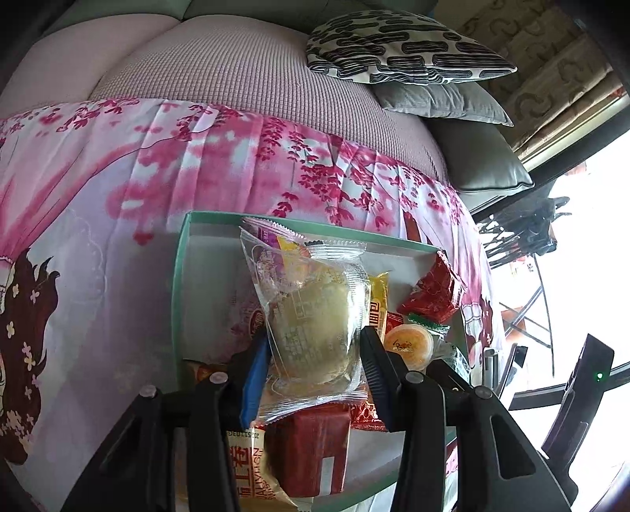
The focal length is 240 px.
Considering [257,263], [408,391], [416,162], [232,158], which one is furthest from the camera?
[416,162]

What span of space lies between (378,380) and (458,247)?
36.9cm

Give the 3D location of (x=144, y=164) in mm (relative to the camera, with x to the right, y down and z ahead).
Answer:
(-149, -93, 158)

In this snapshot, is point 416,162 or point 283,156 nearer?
point 283,156

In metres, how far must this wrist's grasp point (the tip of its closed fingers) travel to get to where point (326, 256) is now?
0.04

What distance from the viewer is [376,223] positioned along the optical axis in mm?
268

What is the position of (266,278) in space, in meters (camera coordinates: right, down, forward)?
(-0.023, 0.004, 0.118)

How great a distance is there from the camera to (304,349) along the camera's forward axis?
101 mm

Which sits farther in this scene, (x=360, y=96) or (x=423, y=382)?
(x=360, y=96)

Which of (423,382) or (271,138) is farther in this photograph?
(271,138)

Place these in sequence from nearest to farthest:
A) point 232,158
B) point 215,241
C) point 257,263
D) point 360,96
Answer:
point 257,263 → point 215,241 → point 232,158 → point 360,96

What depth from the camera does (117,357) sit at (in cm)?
11.2

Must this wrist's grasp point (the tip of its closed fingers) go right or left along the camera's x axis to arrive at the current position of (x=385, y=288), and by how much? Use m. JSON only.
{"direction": "right", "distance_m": 0.054}

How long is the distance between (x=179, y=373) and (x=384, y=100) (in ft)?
1.72

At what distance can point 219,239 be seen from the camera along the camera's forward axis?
0.17 m

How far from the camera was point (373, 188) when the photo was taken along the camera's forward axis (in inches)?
11.44

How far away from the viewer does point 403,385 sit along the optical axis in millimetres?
72

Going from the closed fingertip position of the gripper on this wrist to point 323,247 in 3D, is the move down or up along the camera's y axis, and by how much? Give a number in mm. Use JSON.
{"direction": "up", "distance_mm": 49}

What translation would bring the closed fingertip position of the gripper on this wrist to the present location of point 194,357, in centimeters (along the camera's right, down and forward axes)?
(-7.8, 2.2, 0.7)

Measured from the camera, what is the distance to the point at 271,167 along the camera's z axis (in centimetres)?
22.2

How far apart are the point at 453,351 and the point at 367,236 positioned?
136 millimetres

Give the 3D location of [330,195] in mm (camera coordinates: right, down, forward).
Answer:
(17, -79, 246)

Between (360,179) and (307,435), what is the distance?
0.28m

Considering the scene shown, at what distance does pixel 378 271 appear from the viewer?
242 mm

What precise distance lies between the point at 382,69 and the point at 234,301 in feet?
1.50

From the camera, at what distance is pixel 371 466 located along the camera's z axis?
0.545ft

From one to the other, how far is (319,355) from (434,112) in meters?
0.57
